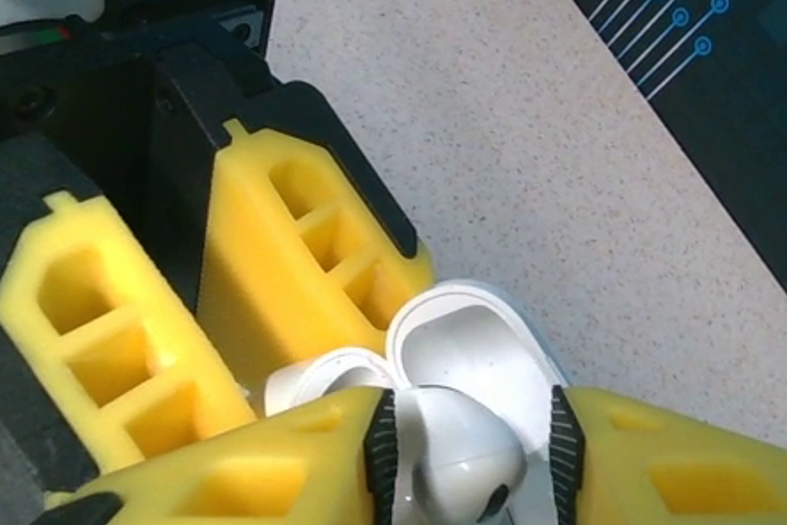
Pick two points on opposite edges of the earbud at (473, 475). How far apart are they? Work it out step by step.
Actual size ≈ 1.5 cm
Opposite edges: (411, 478), (525, 474)
Size in the image = √((525 − 411)² + (478 − 474)²) = 114 px
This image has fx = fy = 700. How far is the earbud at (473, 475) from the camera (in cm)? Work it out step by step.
Distance = focal length × actual size / size in the image = 700 × 1.5 / 114 = 9.2 cm
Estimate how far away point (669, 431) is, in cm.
7.5
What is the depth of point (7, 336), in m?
0.081
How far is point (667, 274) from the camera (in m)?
0.601
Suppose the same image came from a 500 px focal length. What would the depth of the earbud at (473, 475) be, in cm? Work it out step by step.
Distance = focal length × actual size / size in the image = 500 × 1.5 / 114 = 6.6 cm
